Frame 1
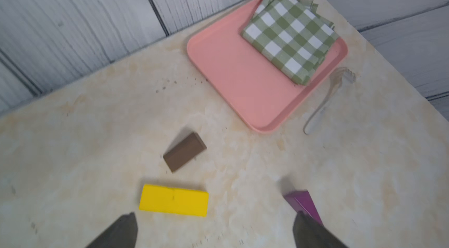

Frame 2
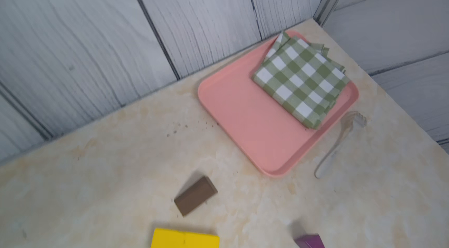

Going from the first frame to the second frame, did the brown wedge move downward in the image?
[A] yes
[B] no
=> A
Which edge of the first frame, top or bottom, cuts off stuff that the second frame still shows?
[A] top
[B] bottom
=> A
